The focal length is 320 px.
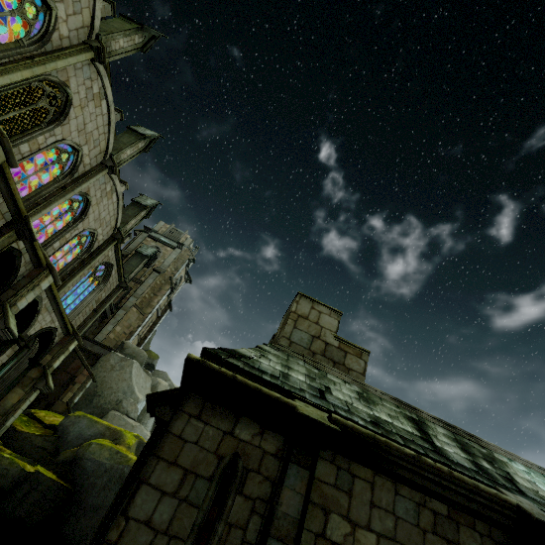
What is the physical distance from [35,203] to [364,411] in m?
17.6

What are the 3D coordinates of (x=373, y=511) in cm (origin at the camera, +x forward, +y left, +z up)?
(427, -141, -336)

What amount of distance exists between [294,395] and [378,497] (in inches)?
72.0

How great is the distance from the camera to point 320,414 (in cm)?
490

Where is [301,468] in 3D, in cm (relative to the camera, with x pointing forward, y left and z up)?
(441, -42, -281)

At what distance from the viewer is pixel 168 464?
410 centimetres

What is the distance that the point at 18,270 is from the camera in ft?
41.8

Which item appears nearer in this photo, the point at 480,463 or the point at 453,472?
the point at 453,472

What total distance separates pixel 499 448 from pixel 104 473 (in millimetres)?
15727

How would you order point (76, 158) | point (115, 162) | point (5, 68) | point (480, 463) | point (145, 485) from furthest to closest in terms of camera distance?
point (115, 162) > point (76, 158) > point (5, 68) > point (480, 463) > point (145, 485)

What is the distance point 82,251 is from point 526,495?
2402 centimetres

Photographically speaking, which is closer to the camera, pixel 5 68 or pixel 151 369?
pixel 5 68

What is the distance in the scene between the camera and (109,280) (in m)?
26.1

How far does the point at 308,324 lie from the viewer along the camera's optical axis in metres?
7.94

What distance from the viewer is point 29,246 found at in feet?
41.6

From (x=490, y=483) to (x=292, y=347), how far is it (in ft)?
14.1

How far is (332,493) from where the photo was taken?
4.27 metres

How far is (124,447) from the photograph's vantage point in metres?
16.3

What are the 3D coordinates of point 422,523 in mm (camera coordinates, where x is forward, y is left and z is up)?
(4346, -2154, -3605)

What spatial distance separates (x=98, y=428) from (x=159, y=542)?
54.1 ft

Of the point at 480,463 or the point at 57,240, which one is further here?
the point at 57,240

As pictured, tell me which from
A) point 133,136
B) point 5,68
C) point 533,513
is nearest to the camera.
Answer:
point 533,513

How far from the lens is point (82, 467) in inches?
568
